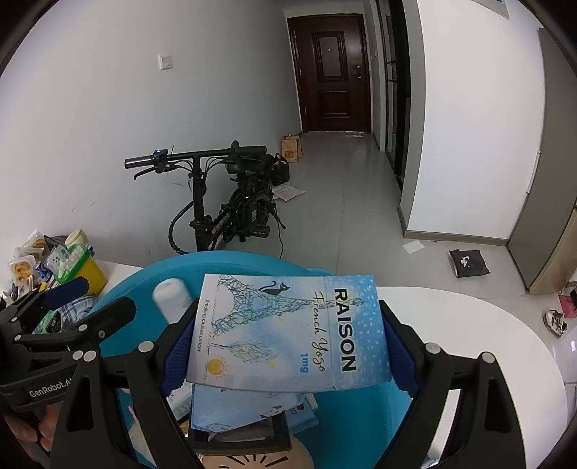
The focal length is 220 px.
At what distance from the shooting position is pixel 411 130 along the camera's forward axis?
1127 mm

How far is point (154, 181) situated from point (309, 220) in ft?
3.617

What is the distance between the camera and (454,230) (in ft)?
4.069

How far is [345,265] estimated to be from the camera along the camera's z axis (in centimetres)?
128.3

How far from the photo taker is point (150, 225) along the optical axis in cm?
88.2

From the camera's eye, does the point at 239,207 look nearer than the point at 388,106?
Yes

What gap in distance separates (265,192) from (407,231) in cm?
98.5

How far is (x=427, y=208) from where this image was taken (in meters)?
1.210

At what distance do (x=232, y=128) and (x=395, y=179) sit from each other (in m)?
1.613

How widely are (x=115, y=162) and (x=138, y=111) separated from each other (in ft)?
0.858

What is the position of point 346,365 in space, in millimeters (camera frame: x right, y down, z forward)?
(24, 52, 80)

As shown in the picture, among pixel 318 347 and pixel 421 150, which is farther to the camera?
pixel 421 150

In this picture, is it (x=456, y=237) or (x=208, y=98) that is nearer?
(x=208, y=98)

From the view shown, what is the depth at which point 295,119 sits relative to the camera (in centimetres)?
310.0

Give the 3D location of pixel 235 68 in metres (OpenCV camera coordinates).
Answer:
(-0.413, -1.386, 1.346)

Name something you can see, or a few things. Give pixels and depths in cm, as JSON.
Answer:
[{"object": "blue Raison pack", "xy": [289, 328], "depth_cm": 9.1}]

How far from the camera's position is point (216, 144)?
1325mm

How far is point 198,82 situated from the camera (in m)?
1.008
